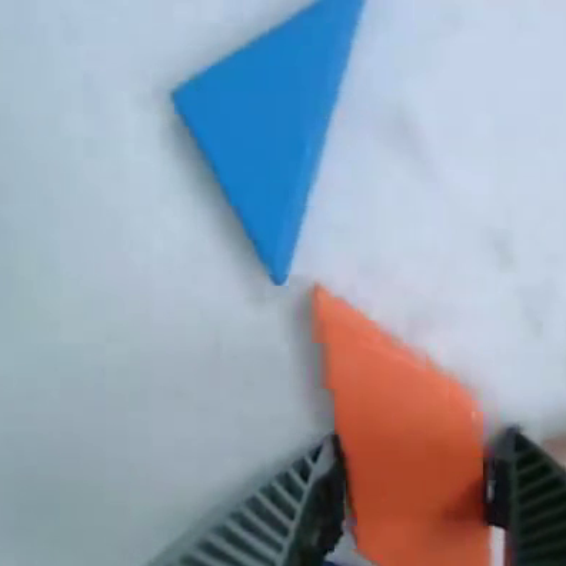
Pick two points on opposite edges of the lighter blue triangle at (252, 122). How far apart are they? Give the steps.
Real size ≈ 2.2 cm
Opposite edges: (173, 100), (323, 143)
Size in the image = √((323 - 173)² + (143 - 100)²) = 156 px
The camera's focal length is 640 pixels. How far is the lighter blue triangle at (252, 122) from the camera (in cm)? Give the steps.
Depth = focal length × real size / size in the image = 640 × 2.2 / 156 = 9.0 cm
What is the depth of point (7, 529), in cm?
12.0
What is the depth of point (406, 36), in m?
0.098
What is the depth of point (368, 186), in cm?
10.4
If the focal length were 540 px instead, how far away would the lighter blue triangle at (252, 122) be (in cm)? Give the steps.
Depth = focal length × real size / size in the image = 540 × 2.2 / 156 = 7.6 cm
